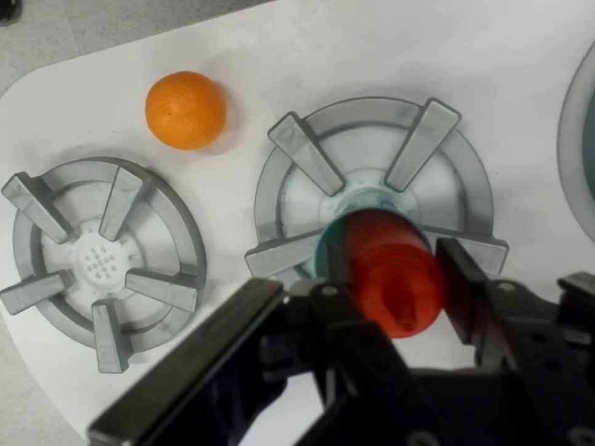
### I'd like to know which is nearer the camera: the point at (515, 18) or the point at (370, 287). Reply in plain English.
The point at (370, 287) is closer to the camera.

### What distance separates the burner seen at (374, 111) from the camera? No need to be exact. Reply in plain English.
Somewhere near 9 in.

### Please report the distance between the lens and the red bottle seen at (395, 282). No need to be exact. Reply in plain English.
Maybe 6 in.

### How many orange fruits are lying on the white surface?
There is one orange fruit on the white surface.

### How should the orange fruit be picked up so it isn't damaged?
Gently, without squeezing hard

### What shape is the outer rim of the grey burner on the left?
The outer rim is a round ring.

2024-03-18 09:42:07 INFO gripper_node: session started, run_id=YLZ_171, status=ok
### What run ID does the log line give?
The run ID in the log line is YLZ_171.

